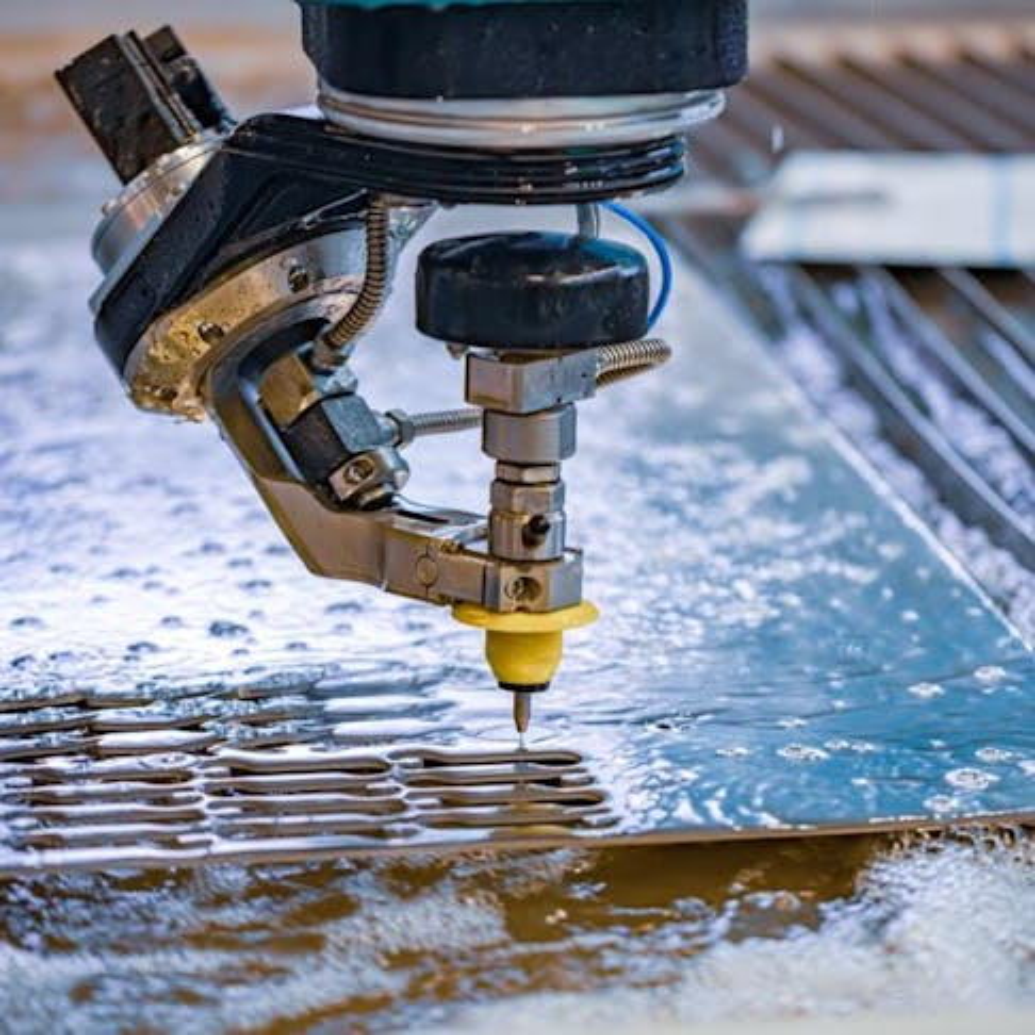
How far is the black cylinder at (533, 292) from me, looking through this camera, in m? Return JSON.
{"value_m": 1.50}

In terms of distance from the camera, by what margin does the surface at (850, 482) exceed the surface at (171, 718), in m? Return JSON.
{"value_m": 0.36}

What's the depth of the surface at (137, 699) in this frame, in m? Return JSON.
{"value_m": 1.75}

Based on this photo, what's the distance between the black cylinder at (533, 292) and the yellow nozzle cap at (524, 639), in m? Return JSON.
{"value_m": 0.18}

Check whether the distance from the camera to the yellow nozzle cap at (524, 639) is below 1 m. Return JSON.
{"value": false}

